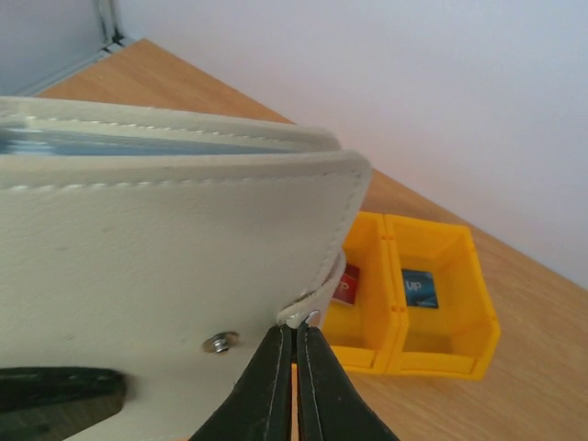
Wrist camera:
The z-distance from the camera to the surface at column 32, row 295 is 61mm.
The real-world distance between the surface at column 558, row 384 and the surface at column 32, row 295 is approximately 591mm.
Given the surface at column 565, row 61 and the surface at column 558, row 384, the farther one from the lens is the surface at column 558, row 384.
Depth-wise, of the surface at column 540, row 181 and the surface at column 158, row 415, the nearer is the surface at column 158, row 415.
